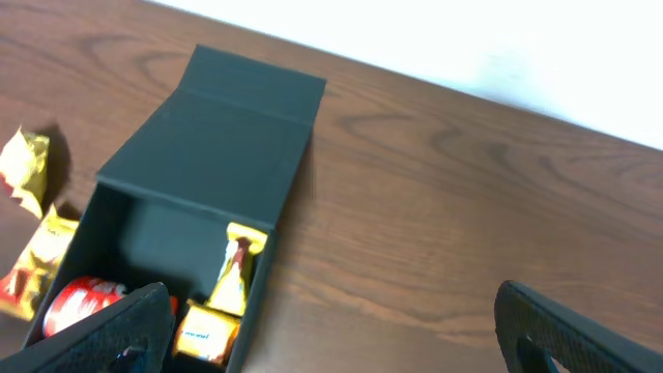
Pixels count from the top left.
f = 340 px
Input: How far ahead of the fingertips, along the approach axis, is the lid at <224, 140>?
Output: approximately 34.1 centimeters
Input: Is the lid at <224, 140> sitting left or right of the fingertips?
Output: left
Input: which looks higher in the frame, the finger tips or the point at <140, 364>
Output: the finger tips
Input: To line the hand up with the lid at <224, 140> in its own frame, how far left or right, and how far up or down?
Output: 13.6 centimeters left / 5.5 centimeters down
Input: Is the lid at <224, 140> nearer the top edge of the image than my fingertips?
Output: yes
